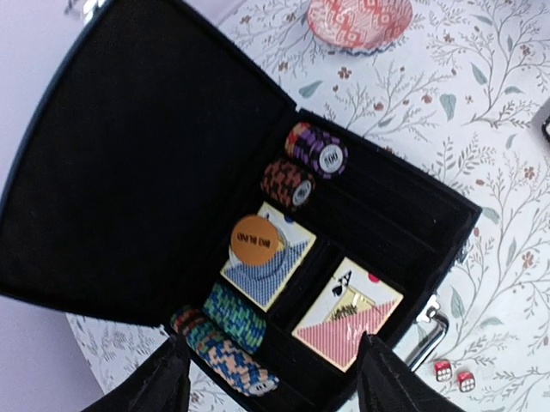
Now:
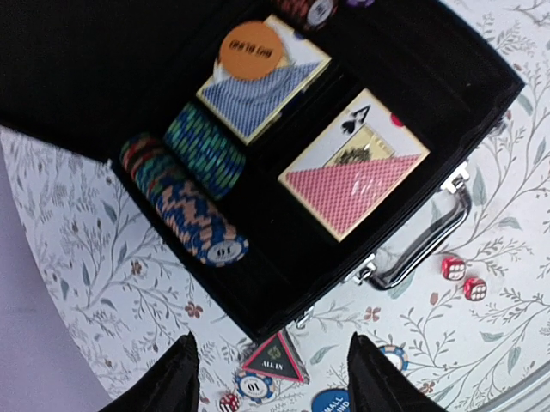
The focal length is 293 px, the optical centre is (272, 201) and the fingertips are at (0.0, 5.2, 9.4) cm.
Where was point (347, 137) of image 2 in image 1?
[337, 298]
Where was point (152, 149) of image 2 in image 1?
[194, 319]
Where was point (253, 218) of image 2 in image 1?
[278, 362]
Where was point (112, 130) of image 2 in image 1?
[160, 304]
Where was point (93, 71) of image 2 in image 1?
[137, 268]
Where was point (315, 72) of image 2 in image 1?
[306, 250]
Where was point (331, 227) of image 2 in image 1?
[336, 363]
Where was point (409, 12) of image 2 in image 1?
[374, 171]
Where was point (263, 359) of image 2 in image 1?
out of view
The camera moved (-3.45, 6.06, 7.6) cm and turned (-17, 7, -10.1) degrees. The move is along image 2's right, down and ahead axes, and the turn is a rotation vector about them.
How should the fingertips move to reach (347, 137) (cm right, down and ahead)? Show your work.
In image 1: (337, 298)
Lens distortion: too large to triangulate
Depth by eye ≈ 19.5 cm
Right of the camera ≈ 5.2 cm
Down from the camera ≈ -4.4 cm
Offset = (right, down, depth) − fingertips = (5.2, -4.4, 19.5) − (0.0, 5.2, 9.4) = (5.2, -9.6, 10.1) cm
Between the fingers? no
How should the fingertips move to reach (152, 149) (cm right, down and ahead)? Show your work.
In image 1: (194, 319)
Lens distortion: too large to triangulate
Depth by eye ≈ 22.1 cm
Right of the camera ≈ -9.7 cm
Down from the camera ≈ -4.2 cm
Offset = (right, down, depth) − fingertips = (-9.7, -4.2, 22.1) − (0.0, 5.2, 9.4) = (-9.7, -9.4, 12.7) cm
Between the fingers? no
